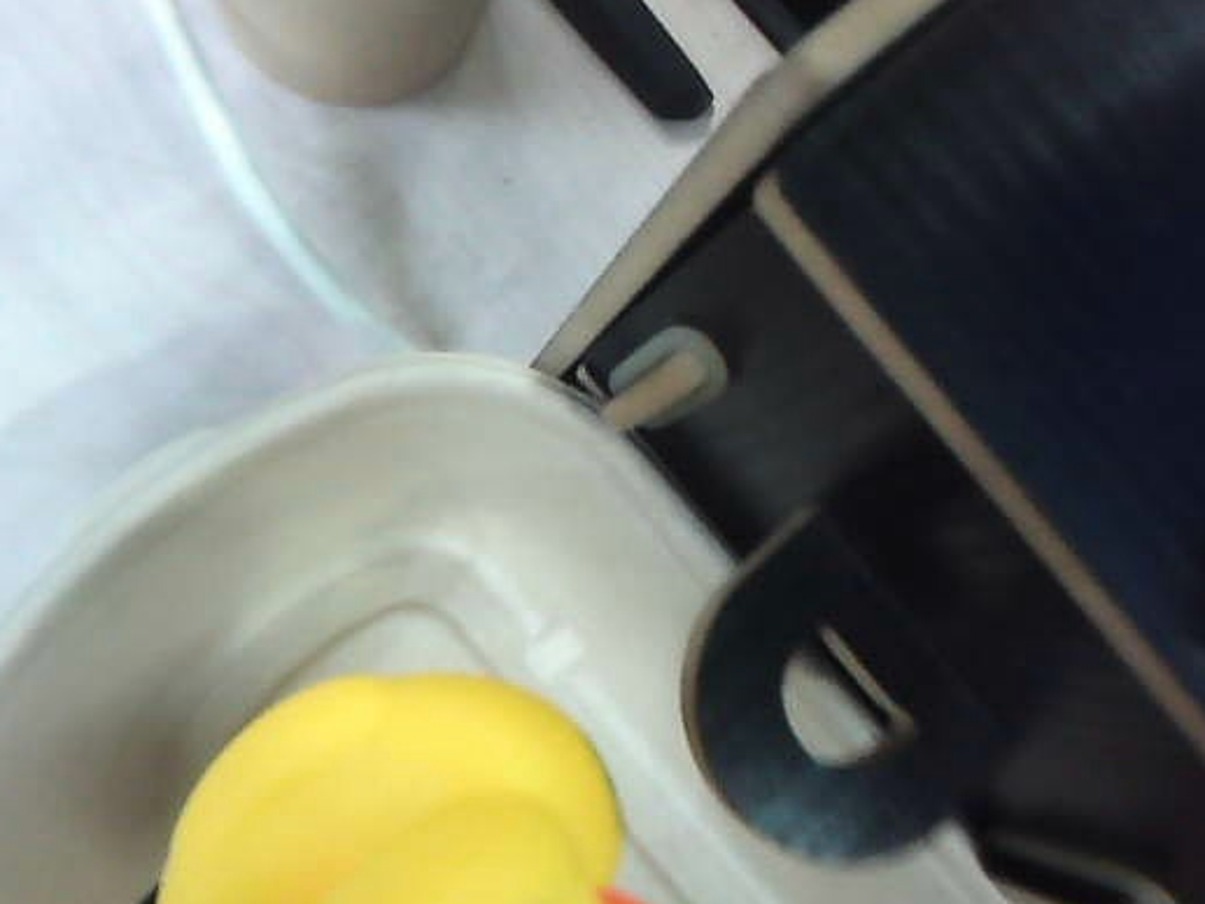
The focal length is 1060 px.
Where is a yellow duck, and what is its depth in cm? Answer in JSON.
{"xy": [397, 851], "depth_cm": 7.6}
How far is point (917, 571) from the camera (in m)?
0.113
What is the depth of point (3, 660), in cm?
13.2
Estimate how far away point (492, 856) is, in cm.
7.4
